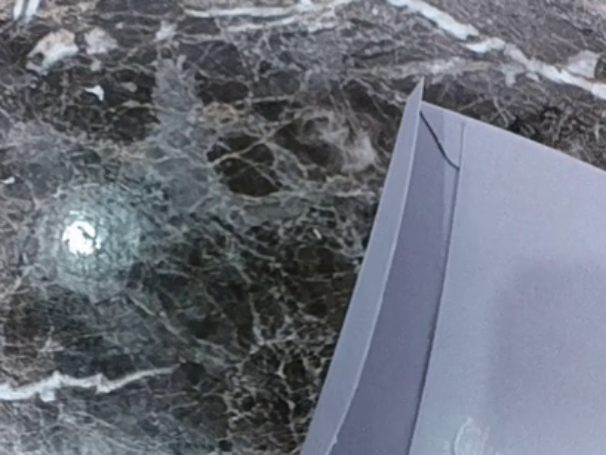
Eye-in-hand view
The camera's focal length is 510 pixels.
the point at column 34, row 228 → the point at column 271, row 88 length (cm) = 7
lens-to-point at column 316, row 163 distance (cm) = 13
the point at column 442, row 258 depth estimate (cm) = 12
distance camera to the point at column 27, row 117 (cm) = 13
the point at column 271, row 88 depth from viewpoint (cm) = 13
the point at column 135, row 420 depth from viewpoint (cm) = 12
